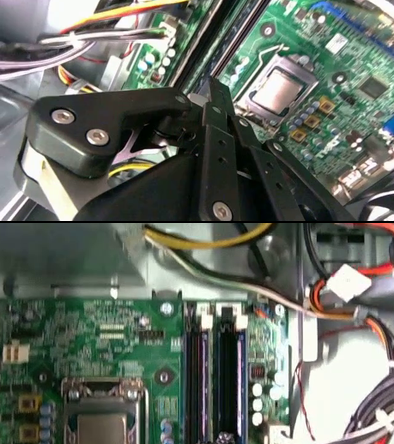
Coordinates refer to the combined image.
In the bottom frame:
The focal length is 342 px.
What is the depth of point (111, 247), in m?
0.12
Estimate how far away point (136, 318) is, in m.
0.21
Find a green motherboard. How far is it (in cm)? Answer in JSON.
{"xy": [116, 344], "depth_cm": 21.4}
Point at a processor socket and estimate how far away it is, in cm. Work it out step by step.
Position in the image: (100, 437)
Endpoints: (76, 442), (126, 442)
Size in pixels = 126 - 76 = 50 px
Physical size ≈ 3.0 cm
Depth = focal length × physical size / size in pixels = 342 × 3.0 / 50 = 20.5 cm
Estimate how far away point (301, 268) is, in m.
0.23
